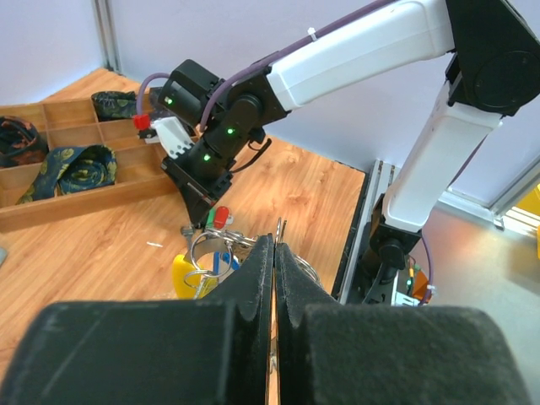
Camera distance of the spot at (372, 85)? That's 68.4 cm.
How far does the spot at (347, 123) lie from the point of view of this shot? That's 76.3 cm.
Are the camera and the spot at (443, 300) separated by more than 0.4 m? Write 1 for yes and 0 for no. 1
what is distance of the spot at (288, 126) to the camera The depth is 82.4 cm.
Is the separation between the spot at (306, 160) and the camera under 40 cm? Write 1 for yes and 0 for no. 0
